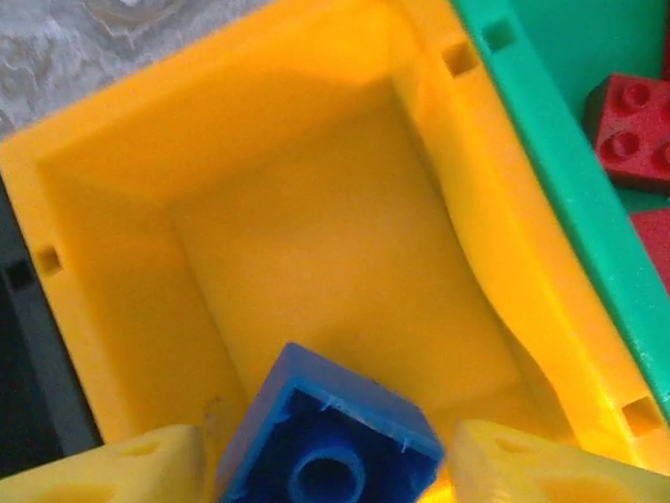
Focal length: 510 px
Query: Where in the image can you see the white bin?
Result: No white bin visible
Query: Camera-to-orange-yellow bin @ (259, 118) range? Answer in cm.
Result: 15.8cm
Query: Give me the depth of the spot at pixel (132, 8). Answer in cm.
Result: 21.2cm
